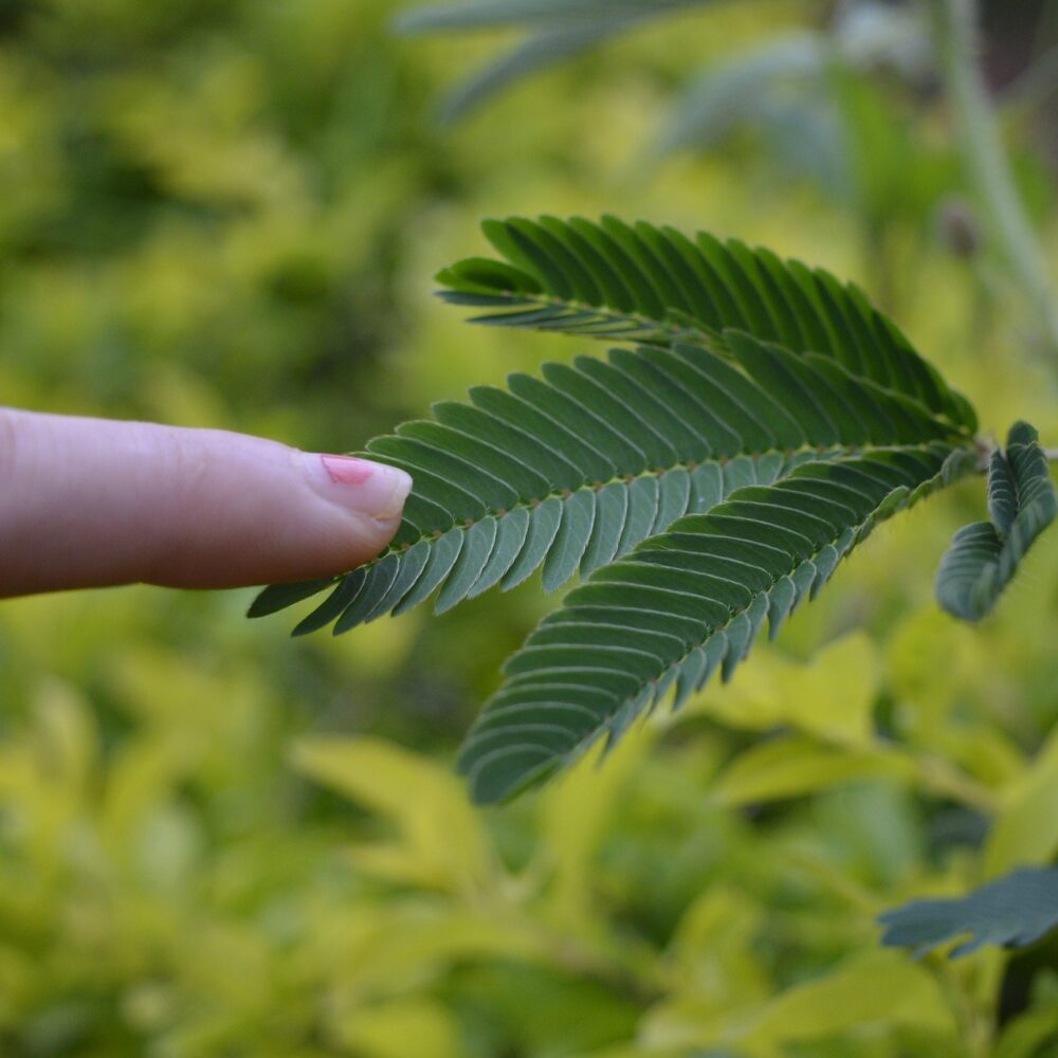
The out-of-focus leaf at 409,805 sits 27.2 cm from the camera.
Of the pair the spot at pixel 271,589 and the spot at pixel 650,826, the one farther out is the spot at pixel 650,826.
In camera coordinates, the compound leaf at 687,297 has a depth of 19.6 cm.
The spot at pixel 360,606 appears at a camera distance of 17.7 cm.
